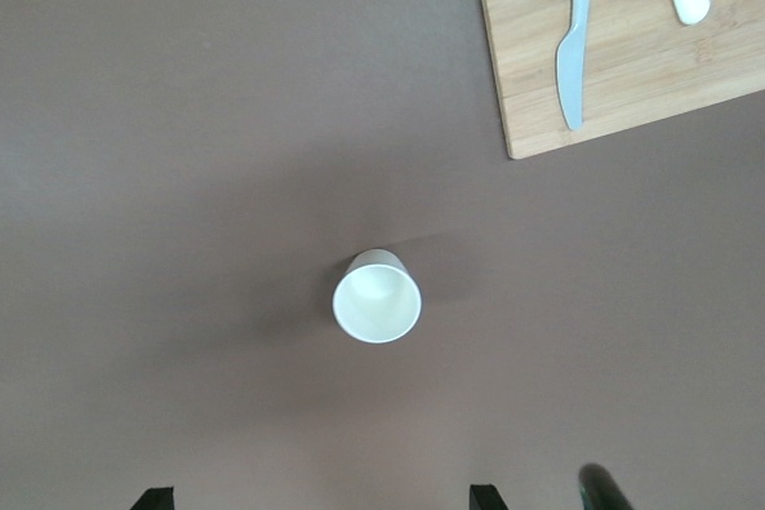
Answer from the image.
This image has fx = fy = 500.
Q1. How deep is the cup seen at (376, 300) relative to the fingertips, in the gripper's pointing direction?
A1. 33.0 cm.

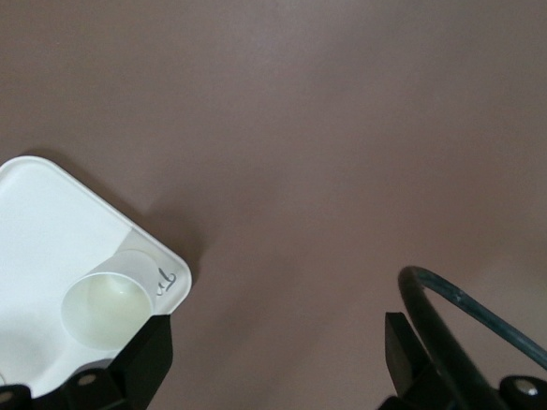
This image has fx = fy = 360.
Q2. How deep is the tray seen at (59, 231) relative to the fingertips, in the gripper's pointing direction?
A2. 20.7 cm.

